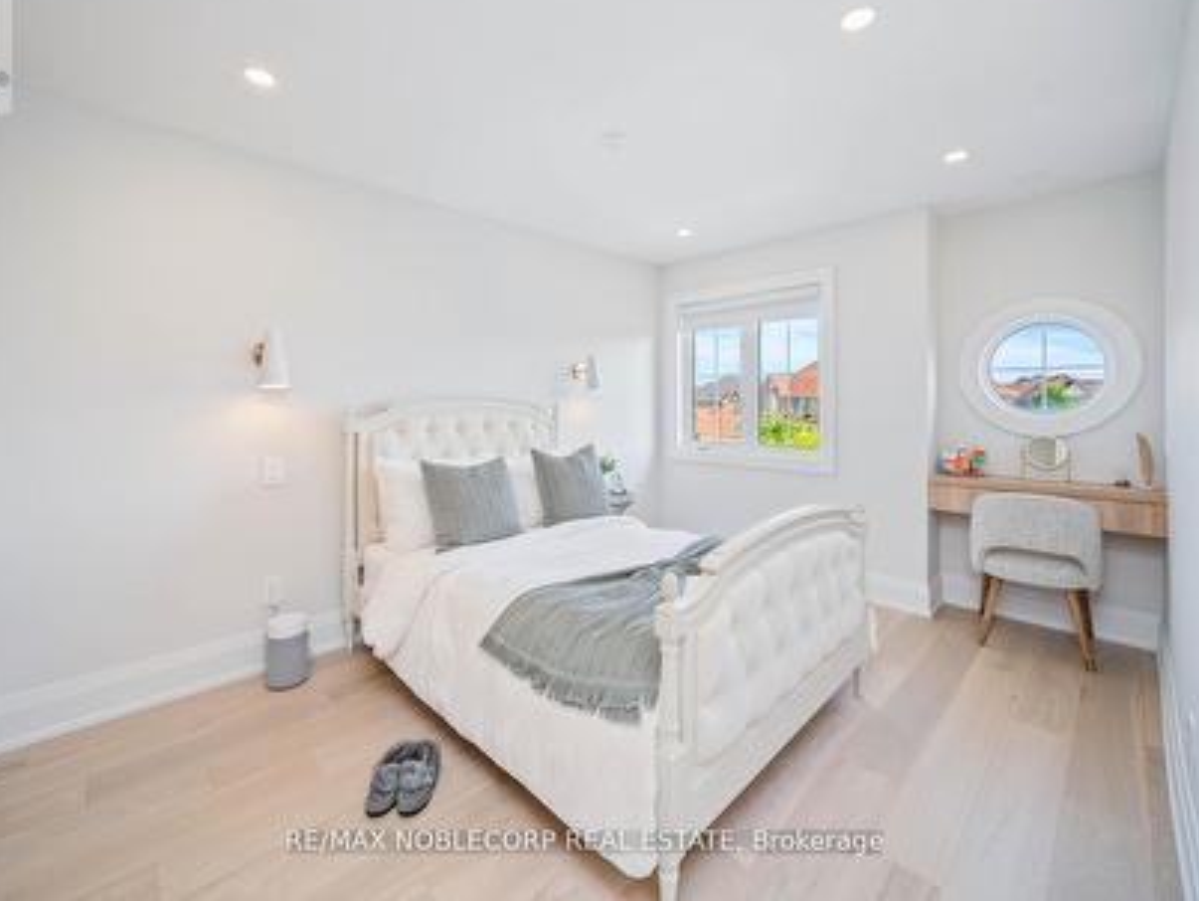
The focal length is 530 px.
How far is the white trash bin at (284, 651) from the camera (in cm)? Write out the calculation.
Edges: (287, 611), (287, 690)
True span ≈ 37.0 cm
Span in pixels = 690 - 611 = 79 px
Distance = focal length × true span / span in pixels = 530 × 37.0 / 79 = 248.2 cm
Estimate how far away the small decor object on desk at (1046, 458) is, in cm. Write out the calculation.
Edges: (1021, 458), (1071, 458)
True span ≈ 30.2 cm
Span in pixels = 1071 - 1021 = 50 px
Distance = focal length × true span / span in pixels = 530 × 30.2 / 50 = 320.1 cm
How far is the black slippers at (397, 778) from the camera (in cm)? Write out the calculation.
Edges: (406, 739), (406, 817)
True span ≈ 27.0 cm
Span in pixels = 817 - 739 = 78 px
Distance = focal length × true span / span in pixels = 530 × 27.0 / 78 = 183.5 cm
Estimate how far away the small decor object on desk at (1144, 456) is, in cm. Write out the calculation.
Edges: (1143, 433), (1148, 487)
True span ≈ 29.8 cm
Span in pixels = √((1148 - 1143)² + (487 - 433)²) = 54 px
Distance = focal length × true span / span in pixels = 530 × 29.8 / 54 = 292.5 cm
